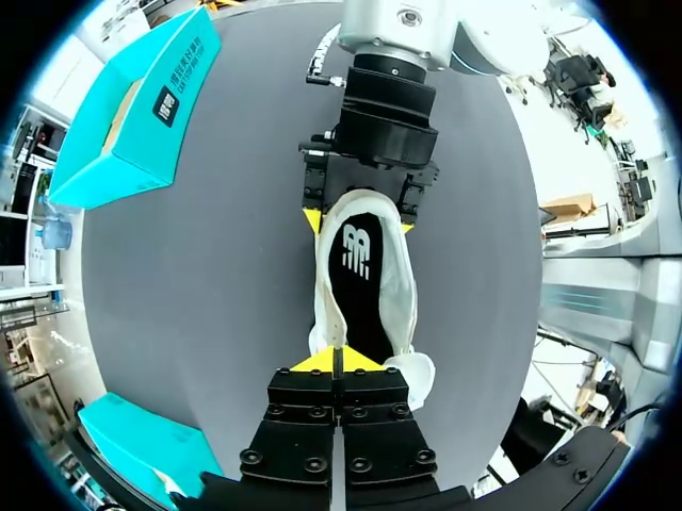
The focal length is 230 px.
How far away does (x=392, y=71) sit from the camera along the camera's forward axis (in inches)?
4.59

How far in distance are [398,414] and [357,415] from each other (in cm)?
1.4

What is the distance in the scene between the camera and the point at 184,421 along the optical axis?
26.2cm

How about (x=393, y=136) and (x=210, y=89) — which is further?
(x=210, y=89)

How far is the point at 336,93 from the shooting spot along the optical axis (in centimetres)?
28.4

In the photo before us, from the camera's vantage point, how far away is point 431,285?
291 mm

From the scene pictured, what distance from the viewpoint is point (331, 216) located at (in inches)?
7.58

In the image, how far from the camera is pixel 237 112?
10.74 inches

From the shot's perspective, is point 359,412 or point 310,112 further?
point 310,112

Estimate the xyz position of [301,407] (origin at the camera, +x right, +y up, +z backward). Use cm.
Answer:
(-1.4, -5.4, -7.0)

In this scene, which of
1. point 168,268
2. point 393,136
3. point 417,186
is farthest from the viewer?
point 168,268

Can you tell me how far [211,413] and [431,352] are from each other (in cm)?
37.0

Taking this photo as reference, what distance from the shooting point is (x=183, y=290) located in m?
0.268

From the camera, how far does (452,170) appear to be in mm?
295

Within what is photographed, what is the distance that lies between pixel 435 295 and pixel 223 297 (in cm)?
29.1

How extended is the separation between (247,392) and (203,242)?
0.745ft

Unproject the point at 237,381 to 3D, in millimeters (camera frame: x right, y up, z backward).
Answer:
(-150, -177, -273)

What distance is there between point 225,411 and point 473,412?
1.460ft

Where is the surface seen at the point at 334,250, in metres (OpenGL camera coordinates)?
(-0.006, 0.011, -0.244)

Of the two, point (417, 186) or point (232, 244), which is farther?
point (232, 244)

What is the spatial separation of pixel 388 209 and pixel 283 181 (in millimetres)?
162

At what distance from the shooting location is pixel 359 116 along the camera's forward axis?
0.114m

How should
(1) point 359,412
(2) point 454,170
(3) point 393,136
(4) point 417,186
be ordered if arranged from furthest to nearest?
1. (2) point 454,170
2. (4) point 417,186
3. (3) point 393,136
4. (1) point 359,412
